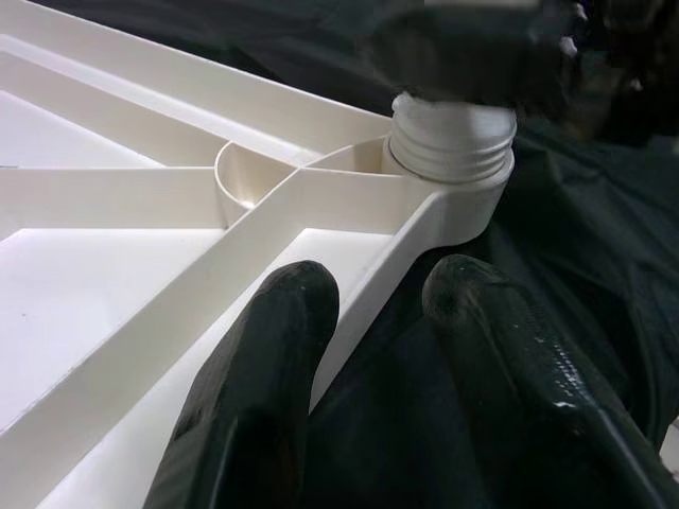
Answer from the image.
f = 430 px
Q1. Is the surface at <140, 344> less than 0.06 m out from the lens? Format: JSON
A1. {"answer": false}

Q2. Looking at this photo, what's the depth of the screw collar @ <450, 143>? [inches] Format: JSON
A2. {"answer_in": 5.8}

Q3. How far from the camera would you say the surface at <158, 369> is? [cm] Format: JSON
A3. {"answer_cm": 13.3}

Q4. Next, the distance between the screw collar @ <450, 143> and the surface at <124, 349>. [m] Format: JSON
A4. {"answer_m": 0.121}

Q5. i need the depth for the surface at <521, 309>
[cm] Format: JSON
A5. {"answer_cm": 6.9}

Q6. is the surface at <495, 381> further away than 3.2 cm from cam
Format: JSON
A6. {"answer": true}

